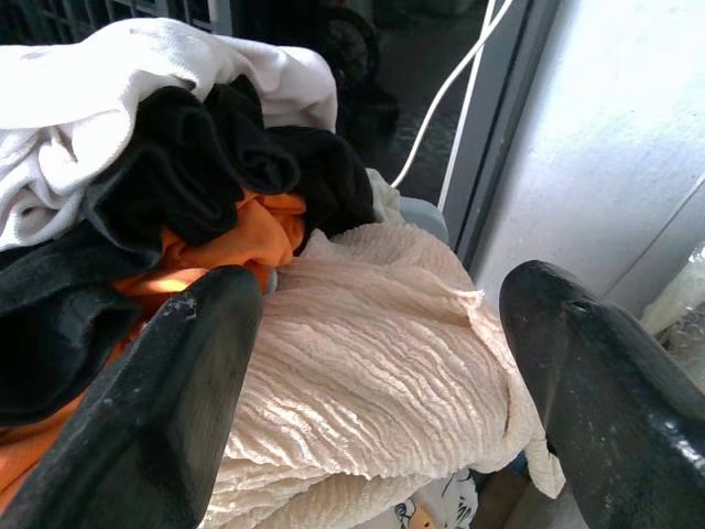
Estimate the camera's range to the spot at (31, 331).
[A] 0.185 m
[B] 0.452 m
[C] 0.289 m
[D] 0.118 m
[D]
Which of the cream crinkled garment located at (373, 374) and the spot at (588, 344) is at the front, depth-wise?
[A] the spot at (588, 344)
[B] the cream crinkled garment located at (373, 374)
[A]
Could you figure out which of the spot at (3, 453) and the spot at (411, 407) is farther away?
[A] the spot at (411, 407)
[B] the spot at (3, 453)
[A]
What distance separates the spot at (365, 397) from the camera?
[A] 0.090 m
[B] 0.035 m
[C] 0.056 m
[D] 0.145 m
[D]
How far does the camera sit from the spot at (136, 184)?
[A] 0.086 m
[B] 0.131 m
[B]
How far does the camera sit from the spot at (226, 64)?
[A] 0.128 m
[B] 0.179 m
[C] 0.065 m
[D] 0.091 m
[B]
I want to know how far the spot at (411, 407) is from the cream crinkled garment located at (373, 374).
0.017 m
